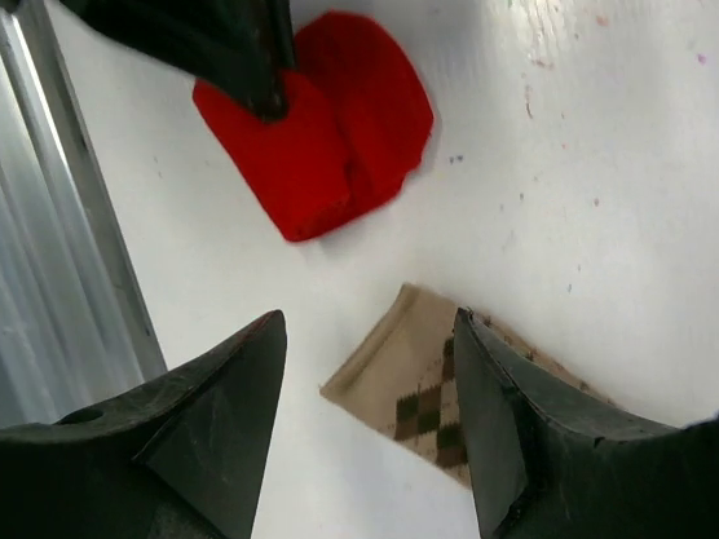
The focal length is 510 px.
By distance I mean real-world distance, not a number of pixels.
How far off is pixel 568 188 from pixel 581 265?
0.04m

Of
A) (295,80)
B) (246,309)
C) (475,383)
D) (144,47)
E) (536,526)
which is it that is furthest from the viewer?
(246,309)

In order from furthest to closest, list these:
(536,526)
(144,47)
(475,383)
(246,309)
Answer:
(246,309)
(144,47)
(475,383)
(536,526)

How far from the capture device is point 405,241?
0.24 metres

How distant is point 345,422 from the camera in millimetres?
269

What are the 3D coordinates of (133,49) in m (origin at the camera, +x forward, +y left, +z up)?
(0.178, 0.078, 0.076)

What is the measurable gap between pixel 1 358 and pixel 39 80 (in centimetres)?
16.3

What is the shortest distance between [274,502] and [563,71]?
0.27 m

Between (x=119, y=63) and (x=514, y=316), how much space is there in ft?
0.75

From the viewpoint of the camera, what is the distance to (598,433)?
2.49 inches

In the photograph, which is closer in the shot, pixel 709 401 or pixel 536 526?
pixel 536 526

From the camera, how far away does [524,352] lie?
230 mm

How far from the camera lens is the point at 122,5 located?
0.552 ft

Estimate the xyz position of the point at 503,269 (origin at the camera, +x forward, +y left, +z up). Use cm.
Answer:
(23.1, -6.6, 0.0)

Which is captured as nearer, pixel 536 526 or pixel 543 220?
pixel 536 526

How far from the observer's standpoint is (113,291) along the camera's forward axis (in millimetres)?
286

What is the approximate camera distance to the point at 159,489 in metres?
0.07

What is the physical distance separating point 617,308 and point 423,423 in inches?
4.14

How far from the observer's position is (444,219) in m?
0.23

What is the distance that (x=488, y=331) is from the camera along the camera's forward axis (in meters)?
0.13

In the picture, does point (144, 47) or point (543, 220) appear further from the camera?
point (543, 220)

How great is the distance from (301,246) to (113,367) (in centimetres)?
13.8

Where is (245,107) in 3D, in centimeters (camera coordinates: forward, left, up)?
(20.8, 4.6, 6.6)
